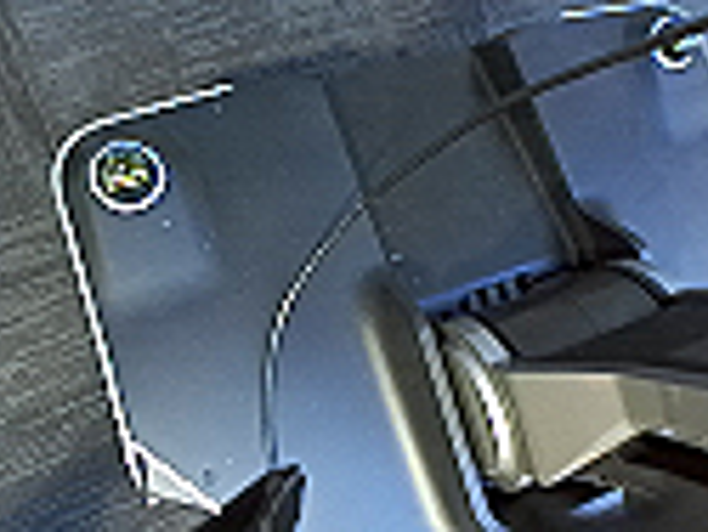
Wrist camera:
- Depth estimate for pixel (172,172), please. Measure in millimeters.
- 401 mm
- Depth estimate for pixel (150,382), please. Measure in millimeters.
- 370 mm
- Depth estimate for pixel (337,393), please. Measure in millimeters.
- 388 mm
- Depth estimate for pixel (297,121), please. Measure in millimeters.
- 433 mm
- Depth estimate for pixel (184,183), please. Measure in millimeters.
- 401 mm
